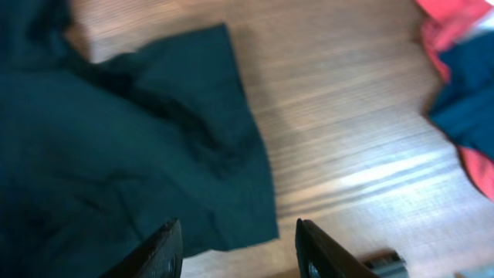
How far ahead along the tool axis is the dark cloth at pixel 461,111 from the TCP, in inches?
7.2 in ahead.
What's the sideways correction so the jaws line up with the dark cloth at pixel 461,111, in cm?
Maybe 23.1 cm right.
